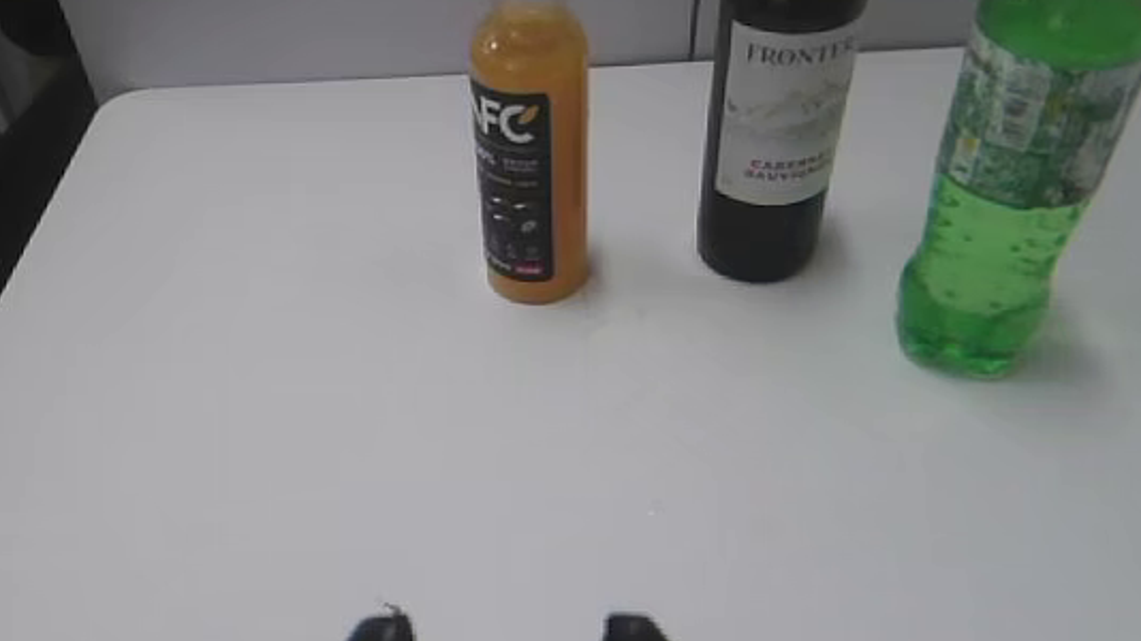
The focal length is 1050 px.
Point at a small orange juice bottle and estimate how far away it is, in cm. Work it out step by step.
Pixel: (530, 39)
Opposite edges: (475, 118), (586, 118)
Span in the image = 586 − 475 = 111 px
Actual span ≈ 4.9 cm
Depth = focal length × actual span ÷ span in the image = 1050 × 4.9 ÷ 111 = 46.4 cm
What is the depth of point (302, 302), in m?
0.542
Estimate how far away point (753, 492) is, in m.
0.443
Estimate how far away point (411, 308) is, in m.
0.535
